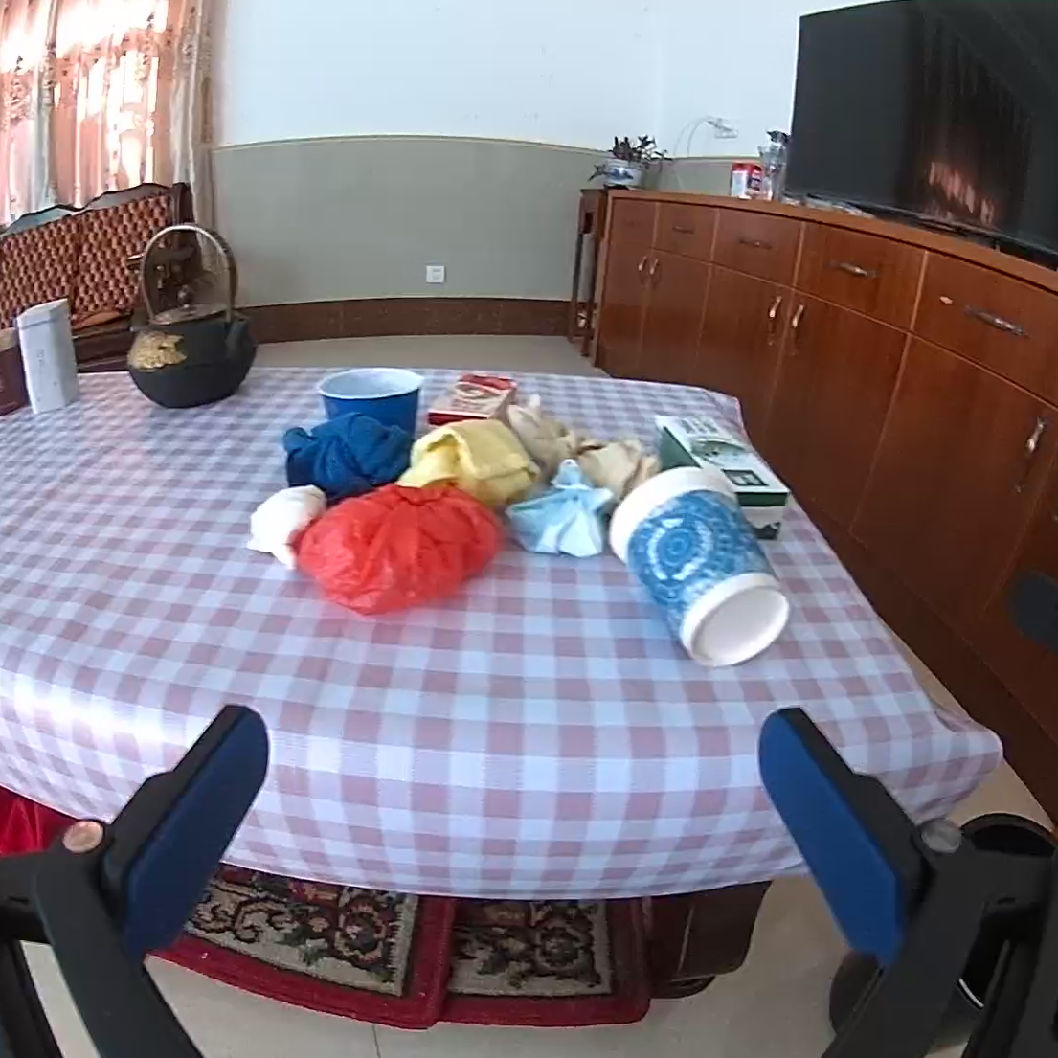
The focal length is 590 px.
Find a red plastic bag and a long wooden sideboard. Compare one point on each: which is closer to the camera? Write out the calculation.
Red plastic bag: pixel (389, 550), depth ≈ 27.2 cm
Long wooden sideboard: pixel (974, 419), depth ≈ 76.4 cm
Compare the depths: 27.2 < 76.4
Answer: red plastic bag
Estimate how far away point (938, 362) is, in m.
0.821
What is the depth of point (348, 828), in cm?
22.8
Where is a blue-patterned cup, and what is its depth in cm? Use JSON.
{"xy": [681, 532], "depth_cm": 26.9}
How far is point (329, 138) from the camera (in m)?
2.071
